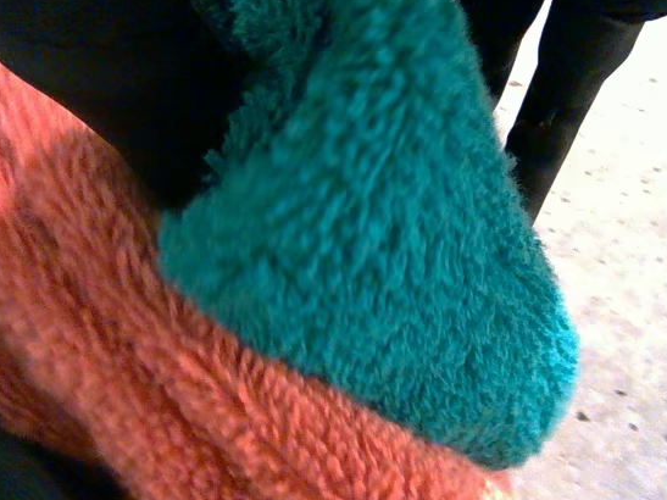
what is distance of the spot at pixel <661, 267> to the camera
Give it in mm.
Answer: 435
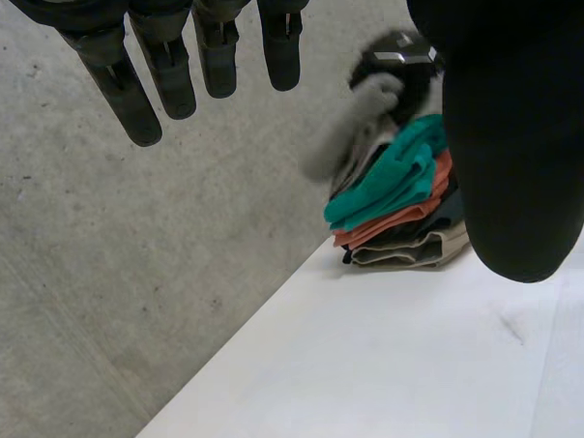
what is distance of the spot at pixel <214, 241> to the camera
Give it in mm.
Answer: 758
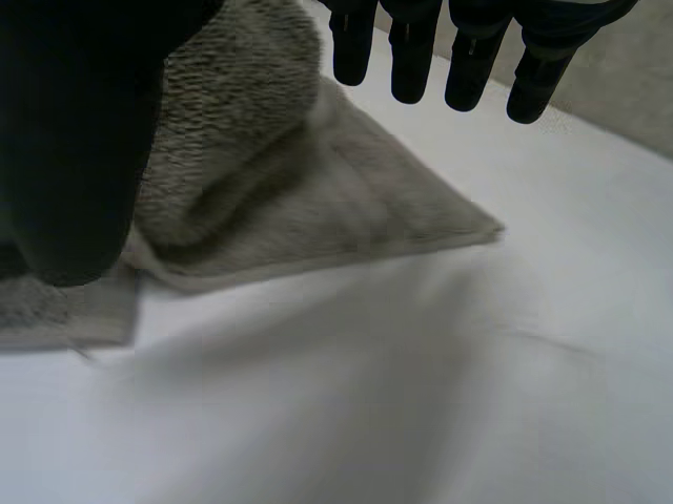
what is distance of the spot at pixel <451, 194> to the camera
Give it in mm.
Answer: 287
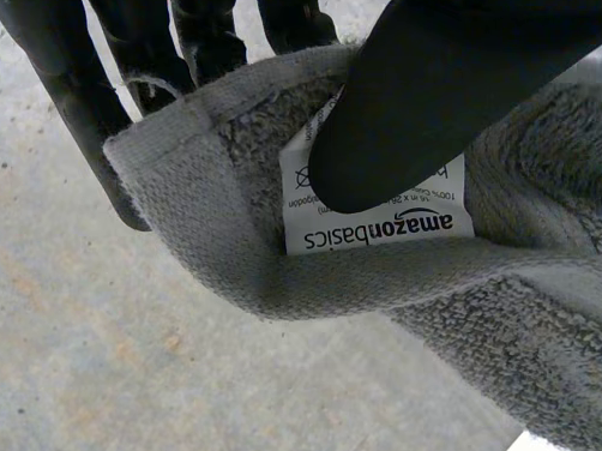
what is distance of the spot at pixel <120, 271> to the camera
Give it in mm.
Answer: 614
